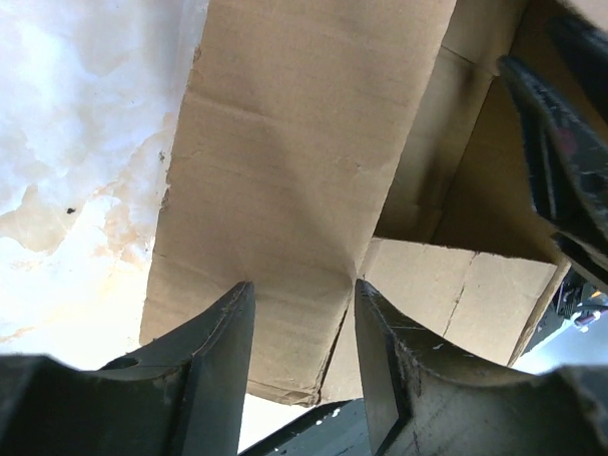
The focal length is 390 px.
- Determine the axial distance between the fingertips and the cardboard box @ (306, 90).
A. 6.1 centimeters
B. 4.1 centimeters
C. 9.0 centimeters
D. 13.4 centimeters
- B
